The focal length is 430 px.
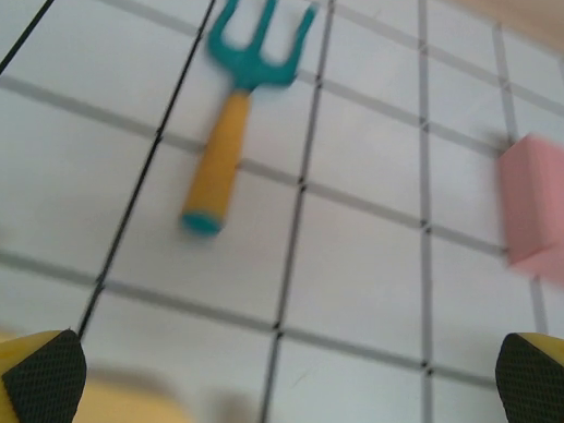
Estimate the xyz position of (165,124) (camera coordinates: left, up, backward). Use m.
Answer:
(0.076, 0.057, -0.279)

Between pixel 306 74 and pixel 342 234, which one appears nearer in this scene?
pixel 342 234

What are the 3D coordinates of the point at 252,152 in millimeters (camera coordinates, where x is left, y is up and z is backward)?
(20, 41, -294)

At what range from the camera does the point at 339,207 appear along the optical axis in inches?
11.81

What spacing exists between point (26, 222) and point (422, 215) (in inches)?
10.19

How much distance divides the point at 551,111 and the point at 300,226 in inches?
13.40

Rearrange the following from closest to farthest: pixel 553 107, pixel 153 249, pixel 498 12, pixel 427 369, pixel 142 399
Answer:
pixel 142 399, pixel 153 249, pixel 427 369, pixel 553 107, pixel 498 12

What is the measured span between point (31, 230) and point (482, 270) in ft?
0.979

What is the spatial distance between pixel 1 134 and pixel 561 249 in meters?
0.364

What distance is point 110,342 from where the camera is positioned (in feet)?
0.709

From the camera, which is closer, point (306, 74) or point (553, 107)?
point (306, 74)

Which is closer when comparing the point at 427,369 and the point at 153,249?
the point at 153,249

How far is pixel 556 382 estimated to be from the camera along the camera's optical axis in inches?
2.96

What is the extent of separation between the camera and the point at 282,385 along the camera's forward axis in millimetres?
236

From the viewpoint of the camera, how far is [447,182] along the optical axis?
34.8 cm

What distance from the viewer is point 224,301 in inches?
9.63

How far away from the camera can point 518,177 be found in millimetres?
344

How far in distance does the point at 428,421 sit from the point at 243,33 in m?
0.301

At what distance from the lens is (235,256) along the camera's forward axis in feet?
0.846

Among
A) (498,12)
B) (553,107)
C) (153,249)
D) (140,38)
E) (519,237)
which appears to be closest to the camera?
(153,249)

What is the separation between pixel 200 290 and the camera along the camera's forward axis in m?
0.242

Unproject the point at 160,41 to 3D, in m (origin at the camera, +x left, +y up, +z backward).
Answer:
(0.088, 0.123, -0.307)

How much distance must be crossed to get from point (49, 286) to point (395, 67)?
32.7cm
